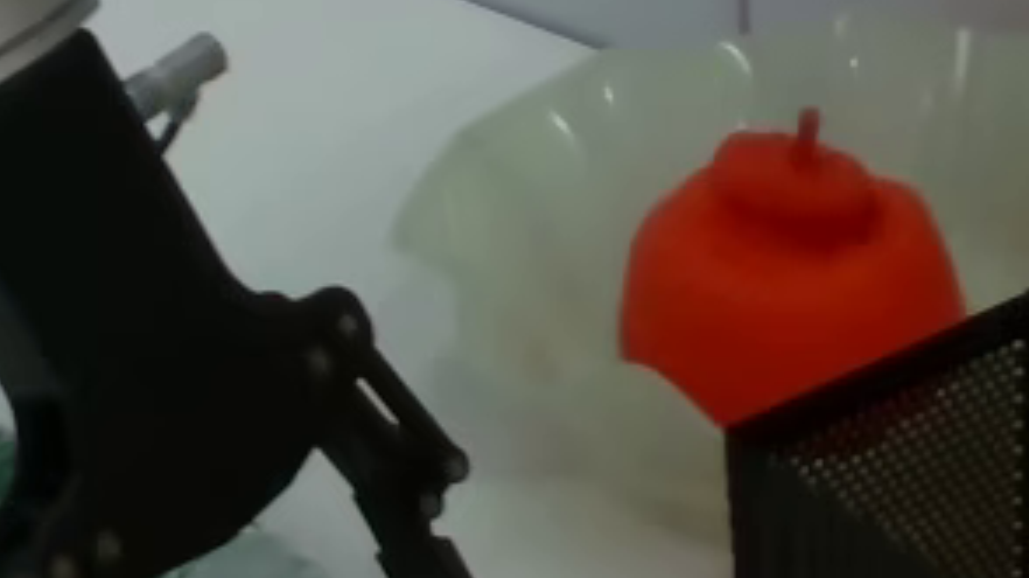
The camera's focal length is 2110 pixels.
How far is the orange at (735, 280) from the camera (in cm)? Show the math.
Real span ~ 8.1 cm
Edge pixels: (620, 332), (920, 197)
Apparent span = sqrt((920 - 620)**2 + (332 - 197)**2) = 329 px
Depth = focal length * real span / apparent span = 2110 * 8.1 / 329 = 51.9 cm
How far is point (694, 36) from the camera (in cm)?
72.2
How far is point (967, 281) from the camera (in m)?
0.59
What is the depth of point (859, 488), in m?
0.38
